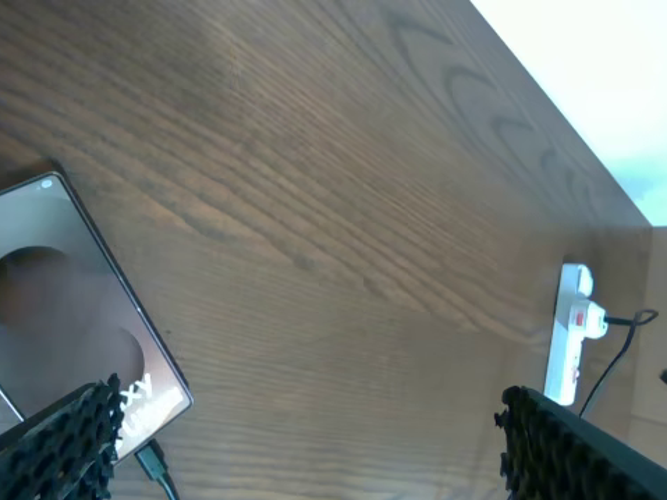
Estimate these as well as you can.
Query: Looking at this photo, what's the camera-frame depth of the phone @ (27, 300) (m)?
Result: approx. 0.227 m
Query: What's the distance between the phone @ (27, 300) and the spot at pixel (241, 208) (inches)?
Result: approx. 5.6 in
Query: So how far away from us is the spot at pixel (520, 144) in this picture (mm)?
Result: approx. 599 mm
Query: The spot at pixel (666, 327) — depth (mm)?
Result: approx. 943 mm
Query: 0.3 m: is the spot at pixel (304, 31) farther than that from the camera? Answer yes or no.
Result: yes
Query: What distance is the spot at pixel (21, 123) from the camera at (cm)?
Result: approx. 23.1 cm
